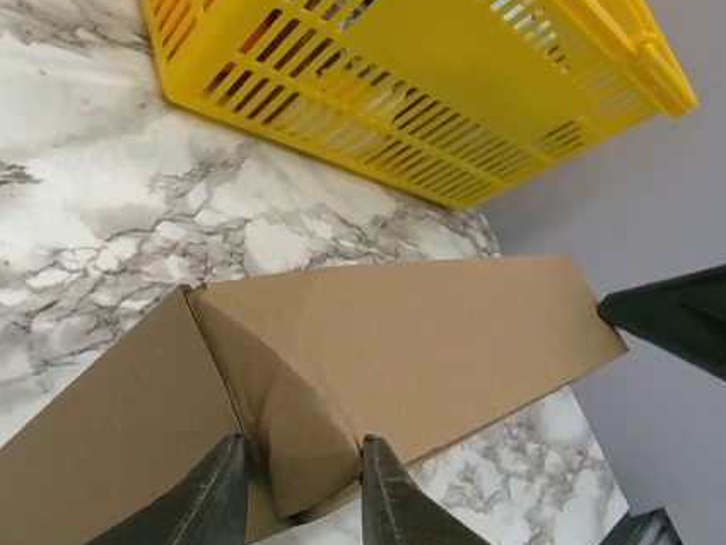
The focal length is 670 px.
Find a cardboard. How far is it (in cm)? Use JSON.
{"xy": [415, 354], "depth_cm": 18.7}
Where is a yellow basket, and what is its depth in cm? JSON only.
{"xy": [446, 76], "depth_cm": 48.6}
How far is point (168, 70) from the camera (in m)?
0.445
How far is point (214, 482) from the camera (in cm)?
11.4
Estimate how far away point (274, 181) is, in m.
0.514
